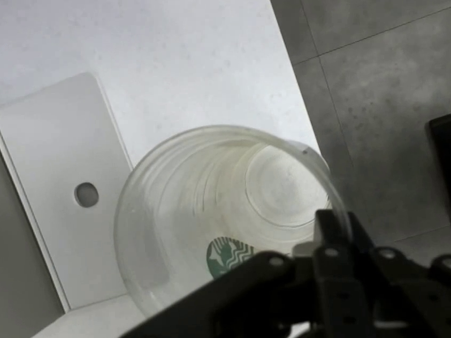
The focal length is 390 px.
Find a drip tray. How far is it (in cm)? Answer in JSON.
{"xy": [50, 150], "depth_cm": 31.3}
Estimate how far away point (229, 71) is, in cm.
31.4
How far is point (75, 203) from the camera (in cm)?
31.7
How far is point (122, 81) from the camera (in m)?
0.323
